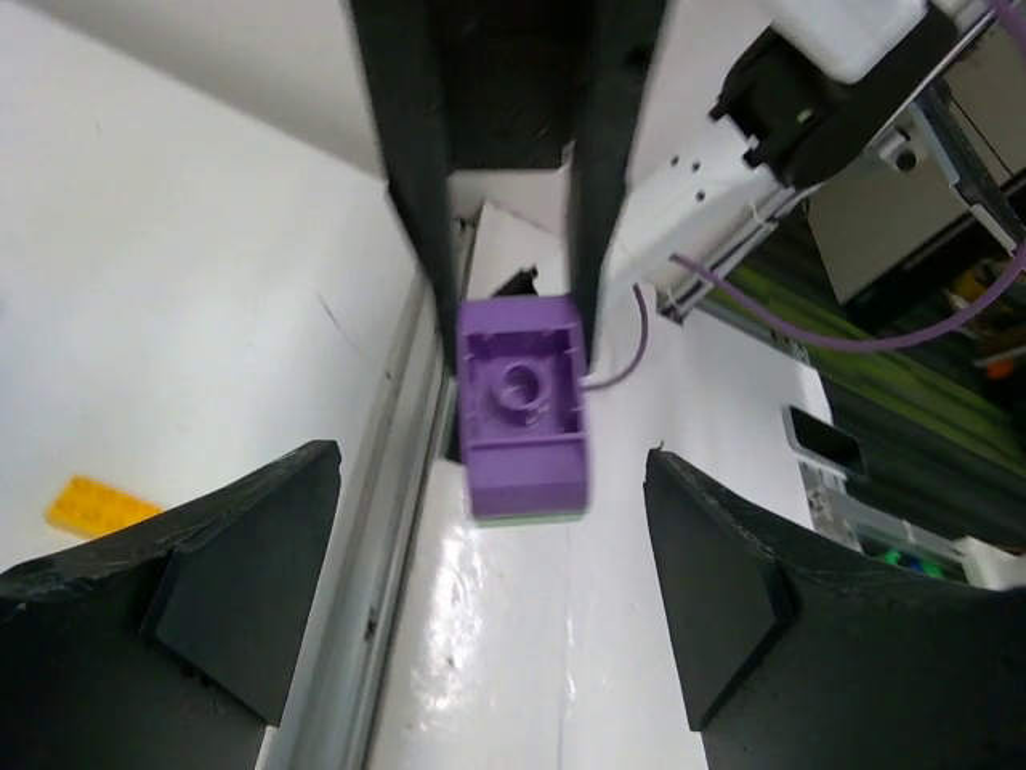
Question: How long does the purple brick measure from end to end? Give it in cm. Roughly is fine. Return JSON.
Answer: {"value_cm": 6}

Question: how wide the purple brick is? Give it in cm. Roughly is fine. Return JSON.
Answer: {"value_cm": 3}

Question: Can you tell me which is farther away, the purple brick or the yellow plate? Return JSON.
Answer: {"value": "yellow plate"}

